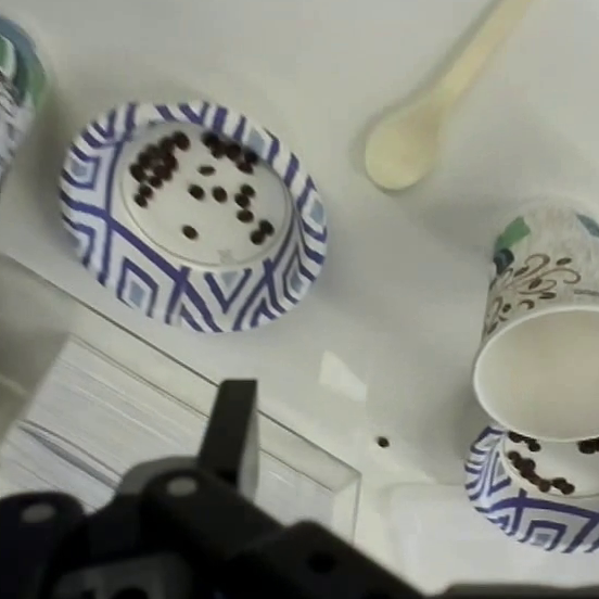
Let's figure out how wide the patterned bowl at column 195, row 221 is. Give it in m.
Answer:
0.152 metres.
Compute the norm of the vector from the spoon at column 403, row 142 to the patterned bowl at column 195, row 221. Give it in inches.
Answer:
5.3 inches.
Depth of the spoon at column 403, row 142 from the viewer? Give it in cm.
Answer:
42.0 centimetres.
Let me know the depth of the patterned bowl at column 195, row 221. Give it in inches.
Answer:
18.6 inches.
